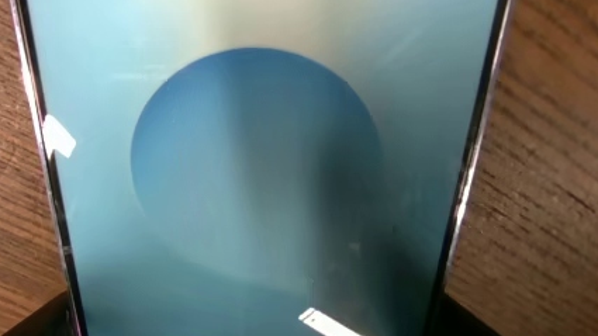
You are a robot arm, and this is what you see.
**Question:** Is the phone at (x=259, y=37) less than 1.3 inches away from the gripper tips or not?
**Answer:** No.

